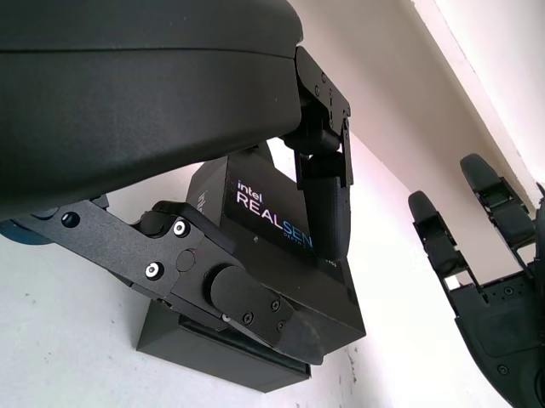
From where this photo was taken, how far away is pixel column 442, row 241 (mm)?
272 mm
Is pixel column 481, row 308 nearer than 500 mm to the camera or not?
Yes
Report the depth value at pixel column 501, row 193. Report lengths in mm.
265 mm
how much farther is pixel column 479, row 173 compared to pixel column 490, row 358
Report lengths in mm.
70 mm
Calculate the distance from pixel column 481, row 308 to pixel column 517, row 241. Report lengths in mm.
57 mm
